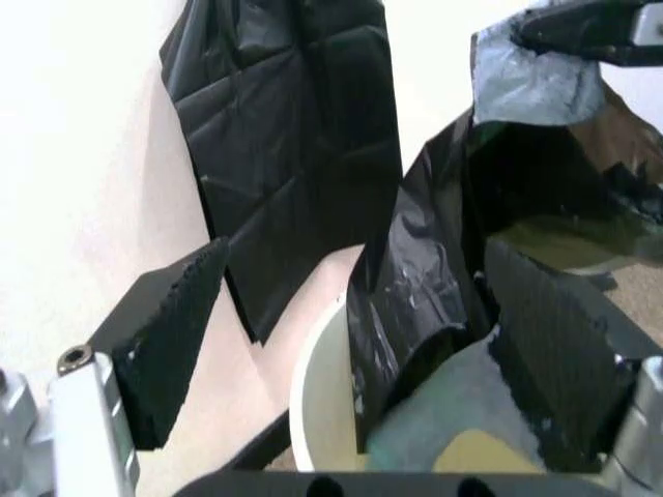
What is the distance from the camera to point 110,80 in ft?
1.121

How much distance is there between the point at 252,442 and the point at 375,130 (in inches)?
16.21

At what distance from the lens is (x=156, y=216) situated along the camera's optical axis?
1.287 ft

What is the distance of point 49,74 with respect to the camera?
12.38 inches

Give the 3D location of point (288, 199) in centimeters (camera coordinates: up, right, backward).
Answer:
(5.2, -5.9, -45.4)

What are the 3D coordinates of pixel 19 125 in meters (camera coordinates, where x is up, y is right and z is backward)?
(0.088, -0.295, -0.310)

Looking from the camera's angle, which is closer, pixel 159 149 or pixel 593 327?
pixel 593 327

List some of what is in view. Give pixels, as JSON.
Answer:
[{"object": "fine ribbed texture", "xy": [171, 338]}]

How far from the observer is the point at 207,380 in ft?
1.548

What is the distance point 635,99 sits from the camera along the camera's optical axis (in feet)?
2.026

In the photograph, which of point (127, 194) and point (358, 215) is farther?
point (358, 215)

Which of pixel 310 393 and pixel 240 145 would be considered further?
pixel 240 145

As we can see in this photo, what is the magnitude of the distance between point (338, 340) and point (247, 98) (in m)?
0.232

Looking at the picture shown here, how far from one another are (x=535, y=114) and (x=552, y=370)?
0.297ft

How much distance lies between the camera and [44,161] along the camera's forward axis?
325mm

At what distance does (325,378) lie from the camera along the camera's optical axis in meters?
0.330

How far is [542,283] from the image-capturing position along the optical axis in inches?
3.70

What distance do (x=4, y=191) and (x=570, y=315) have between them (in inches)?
17.36
